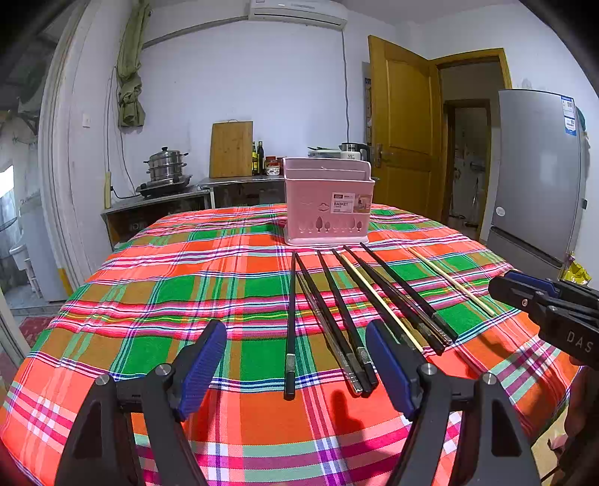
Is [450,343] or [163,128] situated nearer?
[450,343]

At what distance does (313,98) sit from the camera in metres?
1.532

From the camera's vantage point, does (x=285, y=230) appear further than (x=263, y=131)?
No

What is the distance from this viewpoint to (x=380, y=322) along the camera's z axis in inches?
4.17

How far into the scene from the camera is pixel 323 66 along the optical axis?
141.3 cm

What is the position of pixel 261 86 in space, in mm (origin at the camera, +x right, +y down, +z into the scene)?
(-277, -1371, 1400)

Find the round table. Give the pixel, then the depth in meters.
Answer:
(150, 299), 0.230 meters

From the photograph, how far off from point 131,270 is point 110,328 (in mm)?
140

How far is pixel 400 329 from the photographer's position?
0.621ft

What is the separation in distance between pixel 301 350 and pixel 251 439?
0.086 meters

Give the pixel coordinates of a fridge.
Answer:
(535, 176)

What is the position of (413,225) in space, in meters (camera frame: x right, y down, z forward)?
(0.273, -0.085, 0.484)

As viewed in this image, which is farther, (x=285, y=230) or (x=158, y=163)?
(x=158, y=163)

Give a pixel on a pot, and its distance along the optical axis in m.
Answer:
[167, 170], 1.215 m

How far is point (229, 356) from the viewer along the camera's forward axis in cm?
16.9

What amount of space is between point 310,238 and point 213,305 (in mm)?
205

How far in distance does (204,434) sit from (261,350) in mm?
86

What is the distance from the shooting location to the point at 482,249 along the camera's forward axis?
1.127 ft

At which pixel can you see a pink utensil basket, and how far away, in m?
[328, 202], 0.354 m

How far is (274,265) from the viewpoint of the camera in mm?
313

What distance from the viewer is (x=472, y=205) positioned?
3.086 metres
